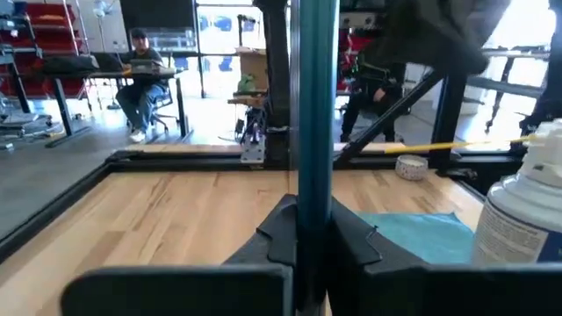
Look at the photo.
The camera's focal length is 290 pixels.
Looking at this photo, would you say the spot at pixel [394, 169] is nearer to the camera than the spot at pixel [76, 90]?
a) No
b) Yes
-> b
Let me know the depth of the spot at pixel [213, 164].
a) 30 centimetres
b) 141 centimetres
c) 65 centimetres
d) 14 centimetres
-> c
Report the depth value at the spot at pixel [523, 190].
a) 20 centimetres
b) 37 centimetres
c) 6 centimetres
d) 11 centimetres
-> a
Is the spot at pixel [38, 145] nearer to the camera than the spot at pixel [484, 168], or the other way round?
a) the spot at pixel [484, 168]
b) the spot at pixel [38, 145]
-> a
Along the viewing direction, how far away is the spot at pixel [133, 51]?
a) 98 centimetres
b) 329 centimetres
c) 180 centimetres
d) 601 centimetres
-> b
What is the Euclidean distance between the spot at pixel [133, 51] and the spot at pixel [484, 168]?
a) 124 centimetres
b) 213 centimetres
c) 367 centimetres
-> c
